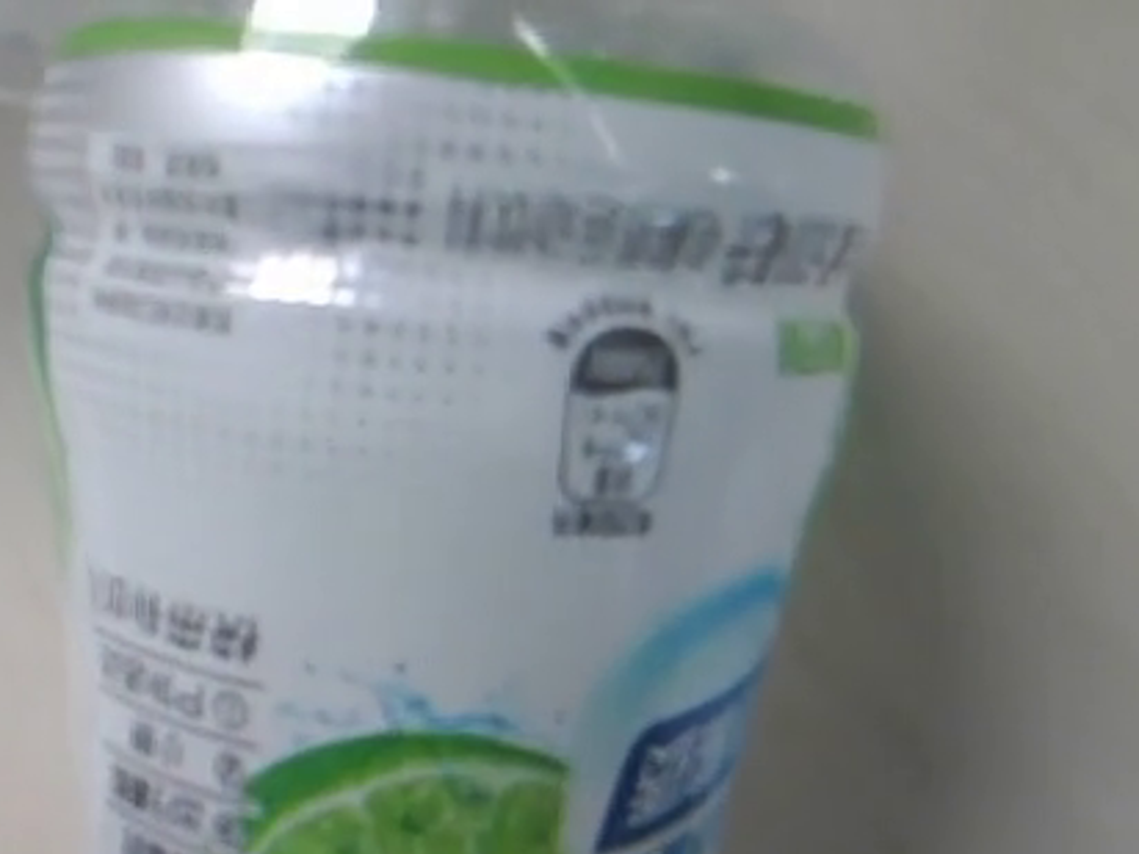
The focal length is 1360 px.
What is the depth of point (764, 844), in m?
0.157
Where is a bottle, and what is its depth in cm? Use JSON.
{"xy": [449, 346], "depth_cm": 8.6}
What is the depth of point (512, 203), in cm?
8.4
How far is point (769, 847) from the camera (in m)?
0.157
